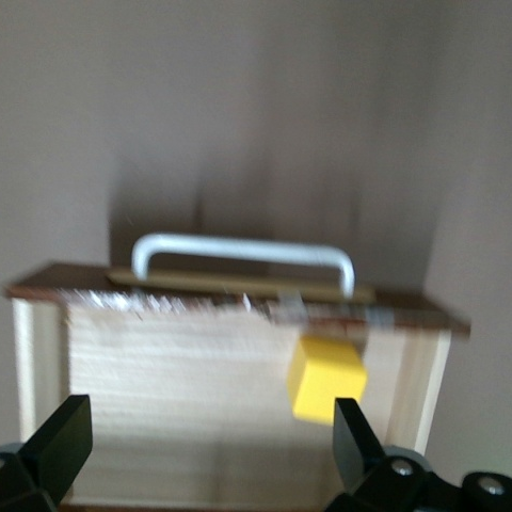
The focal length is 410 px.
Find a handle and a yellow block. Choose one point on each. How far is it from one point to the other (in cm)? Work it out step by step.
Handle: pixel (152, 244), depth ≈ 30.7 cm
Yellow block: pixel (328, 370), depth ≈ 33.4 cm
Gap across the image ≈ 17.0 cm
Depth gap = 33.4 − 30.7 = 2.7 cm
Distance = √(gap across the image² + depth gap²) = √(17.0² + 2.7²) = 17.2 cm
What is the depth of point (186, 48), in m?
0.395
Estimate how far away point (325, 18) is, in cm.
38.9
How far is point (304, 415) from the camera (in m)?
0.347
